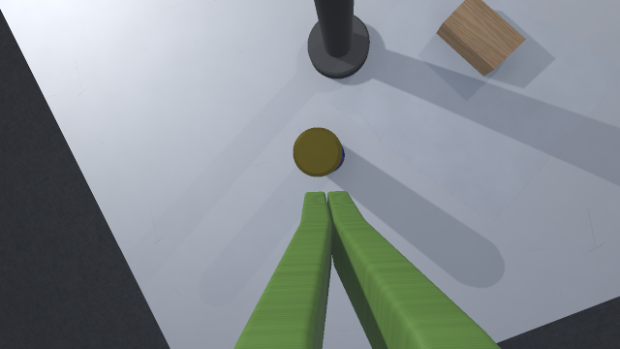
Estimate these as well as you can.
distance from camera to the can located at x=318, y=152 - 11.1 inches.
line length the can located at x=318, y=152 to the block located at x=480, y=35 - 10.7 inches.
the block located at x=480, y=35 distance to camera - 13.7 inches.
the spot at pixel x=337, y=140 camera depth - 11.1 inches.
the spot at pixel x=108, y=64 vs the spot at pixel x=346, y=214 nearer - The spot at pixel x=346, y=214.
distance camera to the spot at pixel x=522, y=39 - 13.4 inches.
